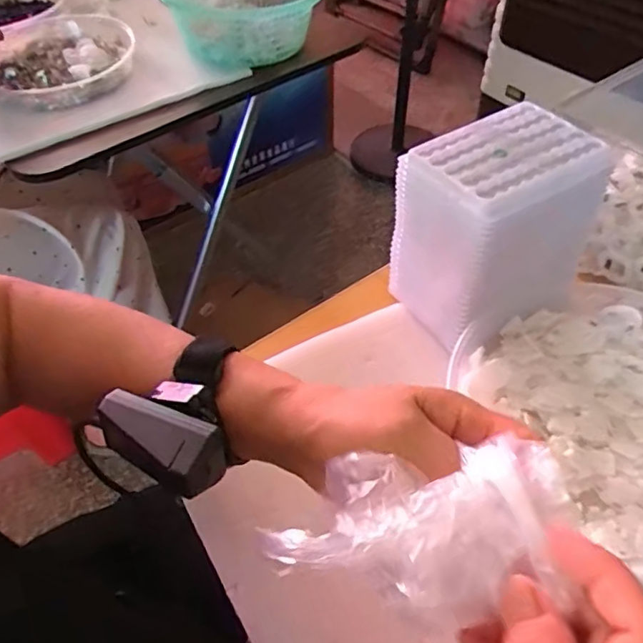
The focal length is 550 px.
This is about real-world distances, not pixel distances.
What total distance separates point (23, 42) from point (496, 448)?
99.1 centimetres

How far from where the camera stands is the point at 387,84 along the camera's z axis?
6.871 feet

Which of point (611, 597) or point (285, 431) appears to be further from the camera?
point (285, 431)

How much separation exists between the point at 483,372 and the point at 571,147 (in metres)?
0.175

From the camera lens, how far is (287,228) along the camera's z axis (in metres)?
1.628

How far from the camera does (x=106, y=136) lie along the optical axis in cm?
72.9

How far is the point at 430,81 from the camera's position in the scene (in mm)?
2096

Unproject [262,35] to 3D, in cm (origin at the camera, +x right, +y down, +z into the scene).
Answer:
(-8.3, -40.4, 77.8)

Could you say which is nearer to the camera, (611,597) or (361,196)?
(611,597)

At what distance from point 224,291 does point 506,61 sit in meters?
0.877

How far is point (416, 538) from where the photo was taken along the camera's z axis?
22.1cm

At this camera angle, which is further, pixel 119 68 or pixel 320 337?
pixel 119 68

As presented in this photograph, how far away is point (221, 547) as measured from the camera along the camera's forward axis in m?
0.364

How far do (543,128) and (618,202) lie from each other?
0.403 feet

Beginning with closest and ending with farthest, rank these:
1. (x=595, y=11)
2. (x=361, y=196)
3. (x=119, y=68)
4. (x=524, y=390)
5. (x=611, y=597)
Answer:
(x=611, y=597), (x=524, y=390), (x=119, y=68), (x=595, y=11), (x=361, y=196)

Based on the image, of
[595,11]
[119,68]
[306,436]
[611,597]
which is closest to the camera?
[611,597]

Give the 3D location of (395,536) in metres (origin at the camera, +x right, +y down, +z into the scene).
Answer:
(0.030, 0.087, 0.228)

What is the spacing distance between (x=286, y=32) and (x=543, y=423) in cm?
66.1

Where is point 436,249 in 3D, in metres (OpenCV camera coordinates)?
(0.092, -0.058, 0.446)

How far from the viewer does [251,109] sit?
2.946 ft

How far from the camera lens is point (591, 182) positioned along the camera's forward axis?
40.0cm

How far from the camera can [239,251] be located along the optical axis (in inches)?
58.83

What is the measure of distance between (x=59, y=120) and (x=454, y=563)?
78.8 centimetres
